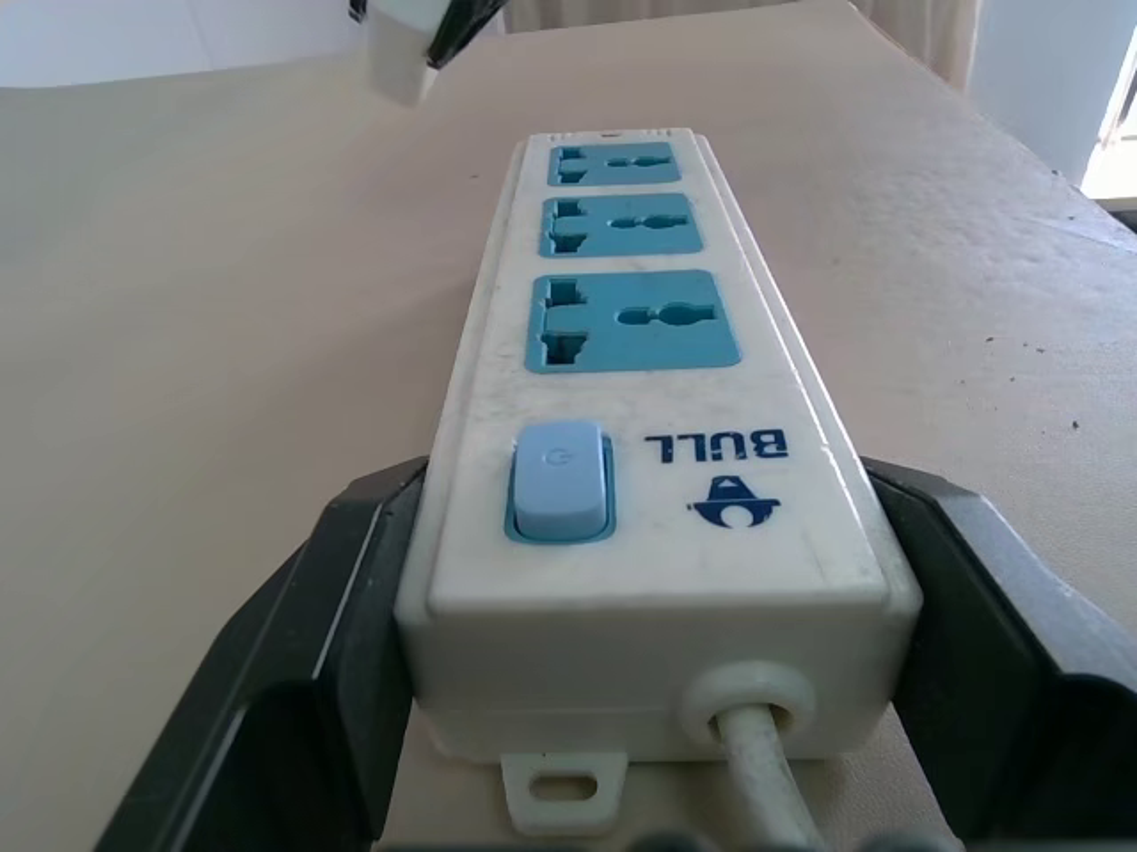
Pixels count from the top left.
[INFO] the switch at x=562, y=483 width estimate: 1.1 cm.
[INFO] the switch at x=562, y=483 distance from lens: 8.1 cm.
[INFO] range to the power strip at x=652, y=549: 7.7 cm.
